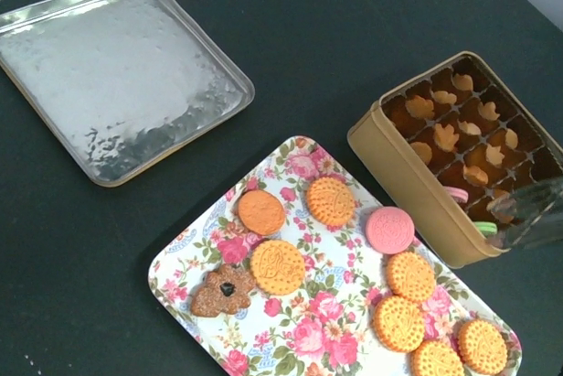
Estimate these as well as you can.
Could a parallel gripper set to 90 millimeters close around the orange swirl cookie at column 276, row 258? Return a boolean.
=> True
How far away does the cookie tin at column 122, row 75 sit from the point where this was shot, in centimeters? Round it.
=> Its depth is about 37 centimeters.
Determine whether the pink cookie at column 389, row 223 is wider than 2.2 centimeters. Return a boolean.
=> True
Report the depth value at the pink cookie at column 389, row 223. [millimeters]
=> Its depth is about 373 millimeters.
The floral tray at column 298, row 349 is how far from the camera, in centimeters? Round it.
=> 32 centimeters or so.
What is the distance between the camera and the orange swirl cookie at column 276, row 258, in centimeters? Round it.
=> I'd say 34 centimeters.
